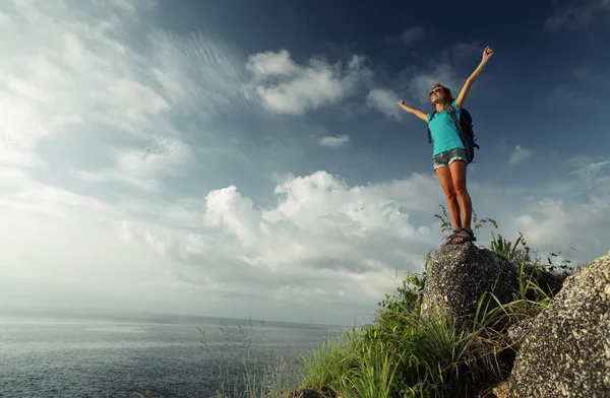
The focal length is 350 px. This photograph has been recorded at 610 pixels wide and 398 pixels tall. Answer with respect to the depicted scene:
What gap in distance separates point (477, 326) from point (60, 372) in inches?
677

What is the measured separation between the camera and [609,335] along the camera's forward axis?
285 centimetres

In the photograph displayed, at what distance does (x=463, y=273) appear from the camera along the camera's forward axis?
5277 mm

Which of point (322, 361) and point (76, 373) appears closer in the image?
point (322, 361)

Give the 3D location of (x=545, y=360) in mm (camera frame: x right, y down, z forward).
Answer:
(2252, 1519, 3320)

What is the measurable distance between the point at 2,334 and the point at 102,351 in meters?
13.2

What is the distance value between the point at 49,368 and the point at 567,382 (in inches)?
769

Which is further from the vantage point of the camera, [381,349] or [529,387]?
[381,349]

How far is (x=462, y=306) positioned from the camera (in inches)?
200

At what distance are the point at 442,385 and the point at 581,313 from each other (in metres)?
1.86

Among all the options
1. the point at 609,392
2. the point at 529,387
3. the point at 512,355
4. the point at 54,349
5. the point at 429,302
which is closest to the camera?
the point at 609,392

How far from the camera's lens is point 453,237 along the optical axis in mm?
6066

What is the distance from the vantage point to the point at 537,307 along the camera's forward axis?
15.9 ft

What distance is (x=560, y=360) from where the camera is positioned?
10.4 ft

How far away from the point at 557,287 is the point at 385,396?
11.9ft

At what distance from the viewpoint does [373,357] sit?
5.02 m

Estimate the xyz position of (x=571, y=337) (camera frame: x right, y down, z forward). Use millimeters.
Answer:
(2349, 1222, 3121)

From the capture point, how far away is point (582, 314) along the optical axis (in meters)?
3.11

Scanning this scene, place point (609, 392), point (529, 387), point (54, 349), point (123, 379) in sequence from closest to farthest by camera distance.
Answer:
point (609, 392), point (529, 387), point (123, 379), point (54, 349)

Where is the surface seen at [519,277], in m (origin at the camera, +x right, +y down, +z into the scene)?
(3.27, 1.21, 5.43)

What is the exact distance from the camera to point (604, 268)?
125 inches

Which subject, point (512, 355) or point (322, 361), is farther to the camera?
point (322, 361)

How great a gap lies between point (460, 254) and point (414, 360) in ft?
6.05
